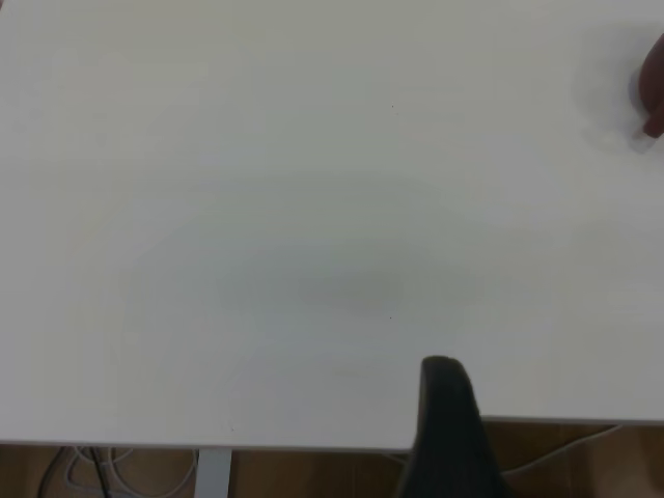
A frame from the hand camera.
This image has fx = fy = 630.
Q1. How far is the point at (617, 39) from where the picture was taken?
A. 280 millimetres
B. 410 millimetres
C. 192 millimetres
D. 599 millimetres
A1. D

Q2. Estimate the camera's range to the point at (325, 468).
A. 405 millimetres
B. 1128 millimetres
C. 676 millimetres
A2. B

Q3. What's the depth to the point at (580, 448)?
A. 1197 millimetres
B. 2101 millimetres
C. 682 millimetres
A3. A

